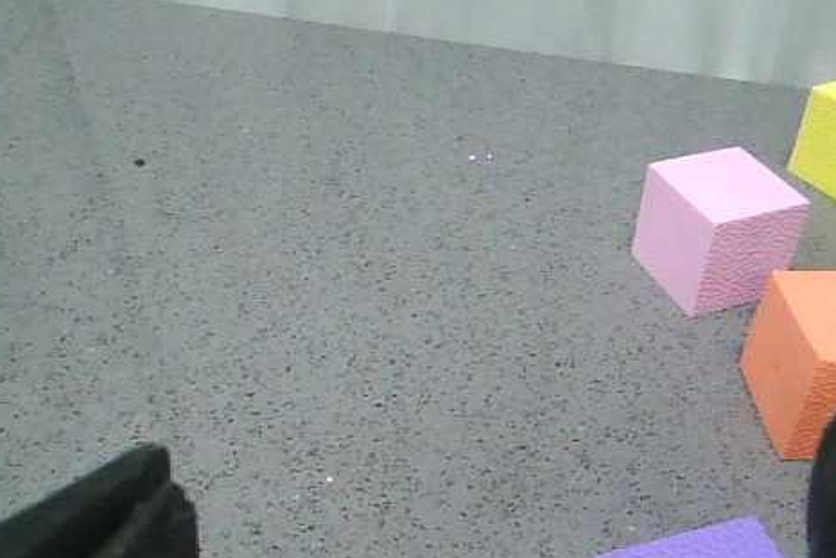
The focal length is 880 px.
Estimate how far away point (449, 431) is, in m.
0.39
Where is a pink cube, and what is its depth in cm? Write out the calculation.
Location: (718, 217)
Opposite edges: (658, 280), (765, 167)
Size in pixels = √((765 − 658)² + (280 − 167)²) = 156 px
Physical size ≈ 8.2 cm
Distance = focal length × physical size / size in pixels = 880 × 8.2 / 156 = 46.3 cm
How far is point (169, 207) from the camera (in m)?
0.51
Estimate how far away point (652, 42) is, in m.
0.70
